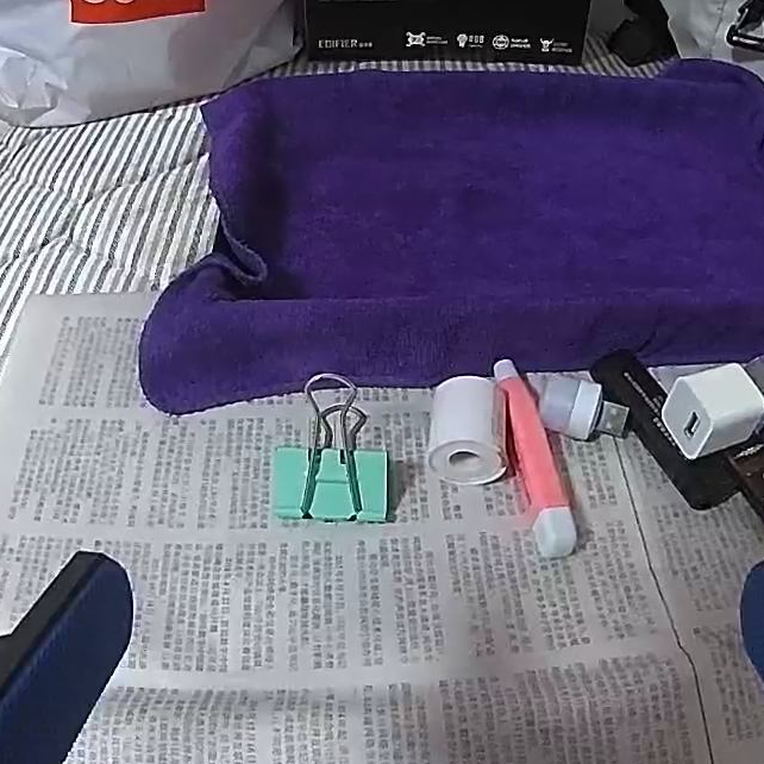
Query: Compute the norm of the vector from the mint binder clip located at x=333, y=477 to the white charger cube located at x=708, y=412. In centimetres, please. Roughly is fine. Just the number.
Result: 14
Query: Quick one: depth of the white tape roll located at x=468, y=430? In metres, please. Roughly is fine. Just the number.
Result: 0.26
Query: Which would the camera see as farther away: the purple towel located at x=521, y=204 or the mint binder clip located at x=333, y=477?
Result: purple towel
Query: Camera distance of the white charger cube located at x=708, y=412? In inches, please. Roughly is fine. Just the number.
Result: 10
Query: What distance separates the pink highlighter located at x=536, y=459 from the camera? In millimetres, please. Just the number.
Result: 264
